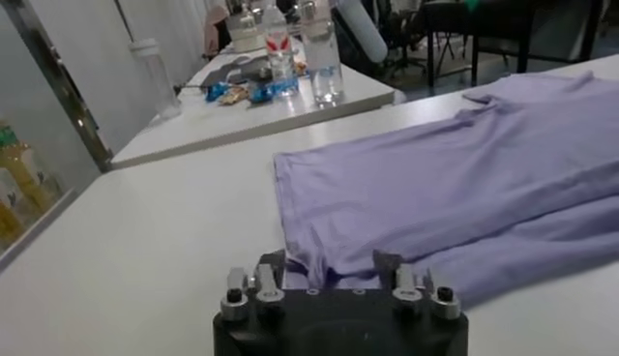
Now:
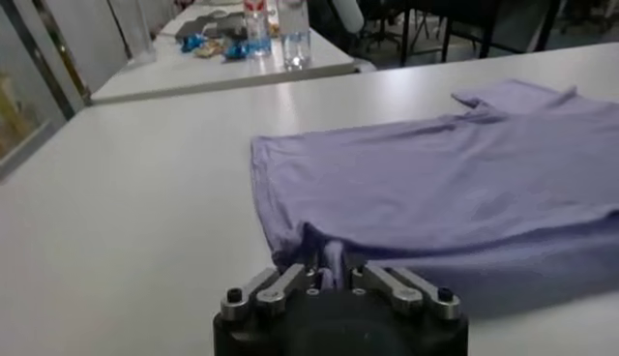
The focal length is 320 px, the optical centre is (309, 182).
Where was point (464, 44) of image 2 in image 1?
[493, 59]
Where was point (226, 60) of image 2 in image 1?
[252, 104]
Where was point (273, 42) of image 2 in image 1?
[300, 80]
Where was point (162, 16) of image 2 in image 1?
[191, 71]
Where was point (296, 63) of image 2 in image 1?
[328, 99]
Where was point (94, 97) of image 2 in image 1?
[115, 160]
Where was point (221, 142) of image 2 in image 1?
[251, 207]
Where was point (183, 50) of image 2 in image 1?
[207, 100]
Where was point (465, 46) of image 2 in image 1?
[495, 62]
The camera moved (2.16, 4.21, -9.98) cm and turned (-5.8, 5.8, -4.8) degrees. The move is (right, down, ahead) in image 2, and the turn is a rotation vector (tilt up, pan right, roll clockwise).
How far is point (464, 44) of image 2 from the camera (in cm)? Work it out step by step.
In image 1: (493, 59)
Lens distortion: small
Without the rotation = (493, 59) rotated by (5.8, -5.8, 4.8) degrees = (469, 43)
Disparity in x = 469 − 464 = 5 px, too small to triangulate
Depth ≈ 369.5 cm
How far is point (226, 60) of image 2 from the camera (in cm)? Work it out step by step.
In image 1: (252, 104)
Lens distortion: small
Without the rotation = (252, 104) rotated by (5.8, -5.8, 4.8) degrees = (224, 60)
Disparity in x = 224 − 226 = -2 px, too small to triangulate
Depth ≈ 84.1 cm
